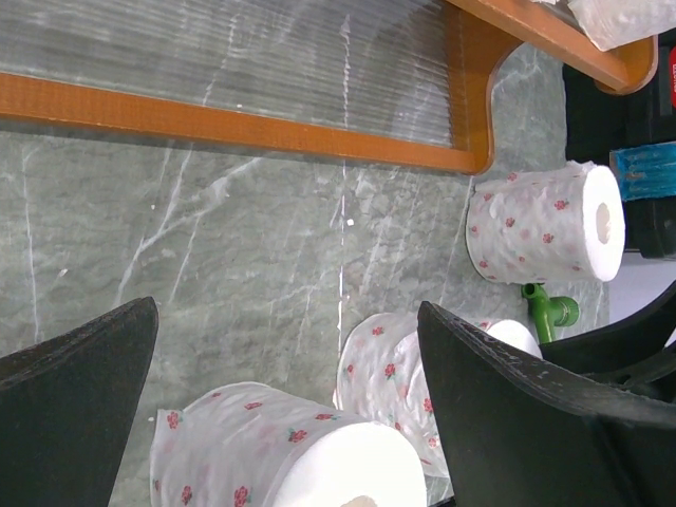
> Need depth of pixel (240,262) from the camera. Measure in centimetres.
The camera is 30.6 centimetres from pixel (240,262).
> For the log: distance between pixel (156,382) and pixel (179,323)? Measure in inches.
Around 1.5 inches.
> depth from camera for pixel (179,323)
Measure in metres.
Roughly 0.274 metres.
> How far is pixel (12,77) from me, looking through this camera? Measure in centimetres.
20.0 centimetres from the camera.
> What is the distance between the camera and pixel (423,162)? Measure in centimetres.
41.1 centimetres from the camera.
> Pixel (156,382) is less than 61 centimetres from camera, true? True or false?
True
